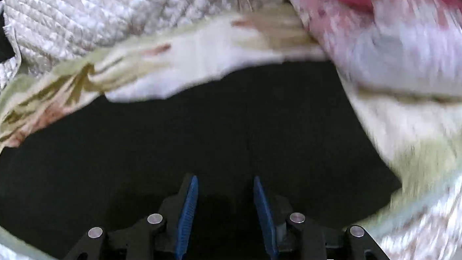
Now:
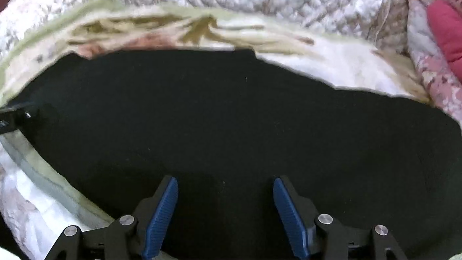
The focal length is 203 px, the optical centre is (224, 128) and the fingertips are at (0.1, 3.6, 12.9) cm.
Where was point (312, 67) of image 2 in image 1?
[150, 84]
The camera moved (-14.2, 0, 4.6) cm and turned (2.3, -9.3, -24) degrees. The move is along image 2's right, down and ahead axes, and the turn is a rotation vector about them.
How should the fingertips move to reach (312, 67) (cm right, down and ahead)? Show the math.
In image 1: (150, 84)
Lens distortion: too large to triangulate
Depth ≈ 24.6 cm
Right of the camera ≈ 12.0 cm
Down from the camera ≈ -8.3 cm
Offset = (right, down, depth) - fingertips = (12.0, -8.3, 24.6) - (0.1, 3.6, 12.9) = (11.9, -11.9, 11.7) cm
Is that point where the fingertips would close? no
